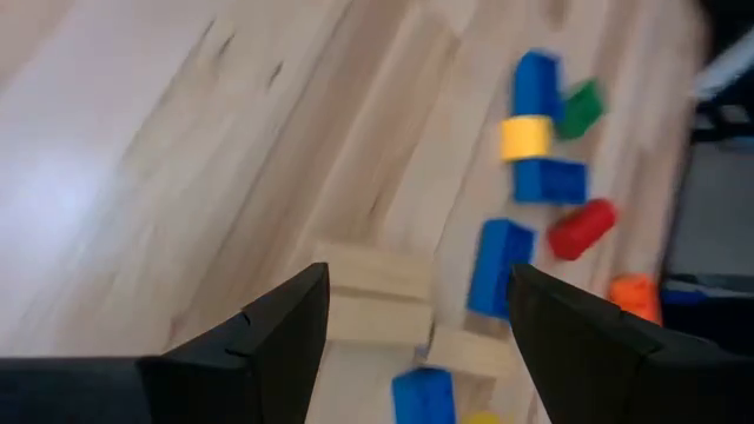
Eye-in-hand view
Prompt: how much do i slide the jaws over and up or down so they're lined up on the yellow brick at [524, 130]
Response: 9.3 cm to the right and 2.0 cm up

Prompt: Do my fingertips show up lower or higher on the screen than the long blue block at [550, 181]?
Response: lower

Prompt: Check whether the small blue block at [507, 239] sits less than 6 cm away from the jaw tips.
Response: no

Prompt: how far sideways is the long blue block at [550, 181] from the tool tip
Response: 11.3 cm to the right

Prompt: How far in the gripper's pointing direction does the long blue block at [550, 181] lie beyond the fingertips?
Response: roughly 17.2 cm

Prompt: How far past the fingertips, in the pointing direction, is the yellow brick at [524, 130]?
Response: roughly 18.3 cm

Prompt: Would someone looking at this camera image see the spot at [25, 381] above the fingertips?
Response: no

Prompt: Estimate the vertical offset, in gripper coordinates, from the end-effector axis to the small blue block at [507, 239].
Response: 4.6 cm down

